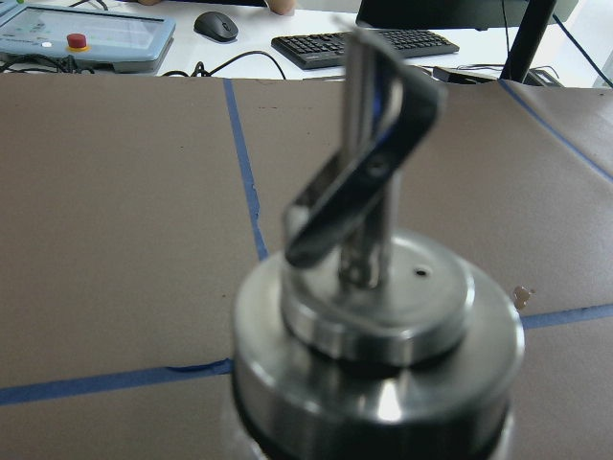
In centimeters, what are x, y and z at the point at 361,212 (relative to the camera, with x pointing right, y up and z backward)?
(1.6, 0.5, -13.3)

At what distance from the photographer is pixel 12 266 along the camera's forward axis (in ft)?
0.961

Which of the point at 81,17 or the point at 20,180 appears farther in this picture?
the point at 81,17

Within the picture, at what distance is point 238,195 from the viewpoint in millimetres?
381

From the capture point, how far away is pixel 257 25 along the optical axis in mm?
1034

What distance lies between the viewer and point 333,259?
0.157 meters

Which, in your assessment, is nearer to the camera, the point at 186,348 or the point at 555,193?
the point at 186,348

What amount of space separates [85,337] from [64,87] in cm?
34.2

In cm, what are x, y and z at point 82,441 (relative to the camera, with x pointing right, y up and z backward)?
(-11.1, -10.5, -21.8)

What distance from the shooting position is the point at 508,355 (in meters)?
0.142

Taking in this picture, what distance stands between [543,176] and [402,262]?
0.394 m

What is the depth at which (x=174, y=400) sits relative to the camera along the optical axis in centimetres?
24.0

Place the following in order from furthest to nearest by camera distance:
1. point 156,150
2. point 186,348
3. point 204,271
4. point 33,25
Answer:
point 33,25 > point 156,150 > point 204,271 > point 186,348

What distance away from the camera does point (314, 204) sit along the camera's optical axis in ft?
0.451

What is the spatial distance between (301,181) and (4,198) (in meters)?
0.239

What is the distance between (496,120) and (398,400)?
523 millimetres

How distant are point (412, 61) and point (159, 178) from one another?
0.761 m

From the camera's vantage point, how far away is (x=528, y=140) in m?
0.537

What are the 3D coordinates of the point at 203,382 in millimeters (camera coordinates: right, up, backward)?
(-58, -87, -249)

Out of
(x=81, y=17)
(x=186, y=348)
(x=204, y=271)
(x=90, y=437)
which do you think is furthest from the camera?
(x=81, y=17)

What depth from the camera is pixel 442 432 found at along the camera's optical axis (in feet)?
0.426

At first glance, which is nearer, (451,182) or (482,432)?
(482,432)
